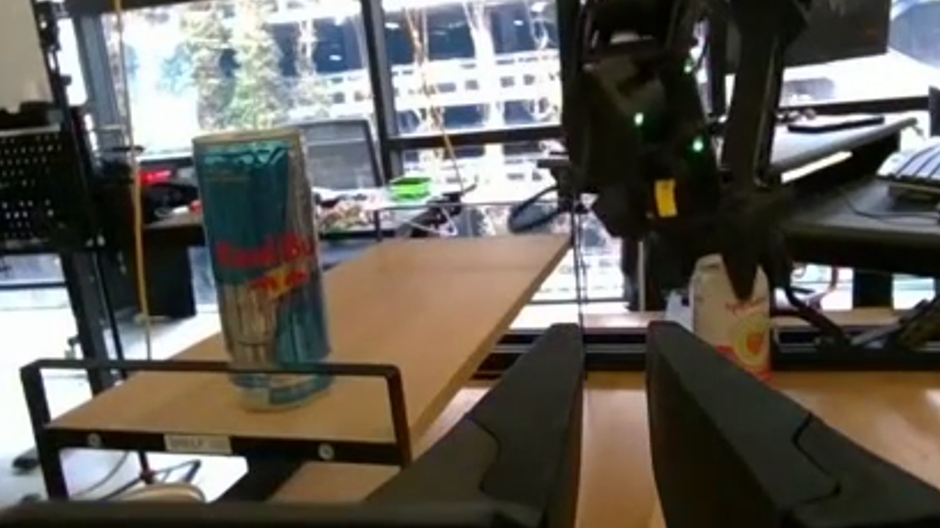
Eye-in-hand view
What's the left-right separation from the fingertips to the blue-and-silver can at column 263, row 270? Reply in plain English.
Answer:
It comes to 14.1cm left.
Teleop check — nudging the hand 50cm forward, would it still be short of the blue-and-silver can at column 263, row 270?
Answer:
No.
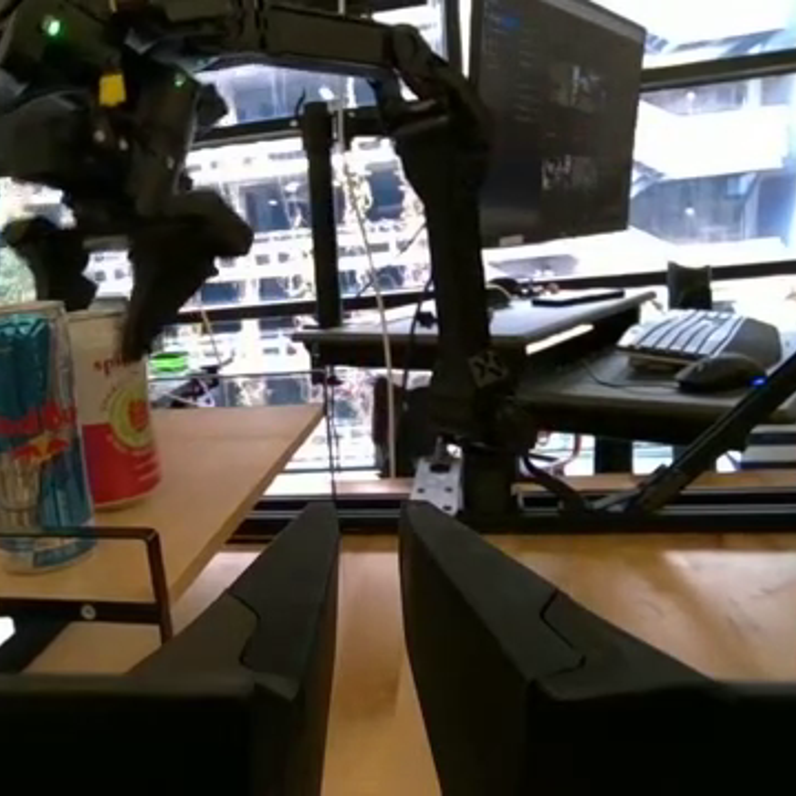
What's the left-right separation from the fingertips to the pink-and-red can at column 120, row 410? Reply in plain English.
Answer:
It comes to 11.8cm left.
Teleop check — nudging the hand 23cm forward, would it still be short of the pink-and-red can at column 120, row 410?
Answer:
Yes.
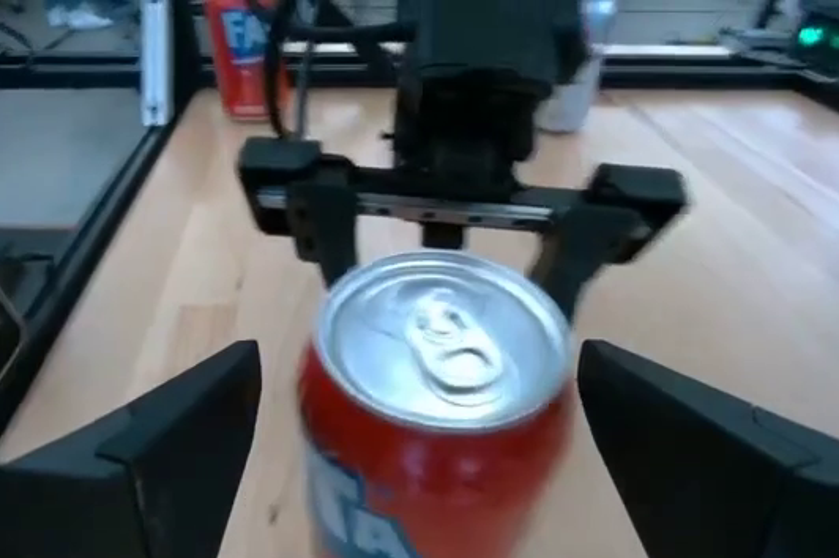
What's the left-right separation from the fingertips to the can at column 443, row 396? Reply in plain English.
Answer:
It comes to 0.3cm right.
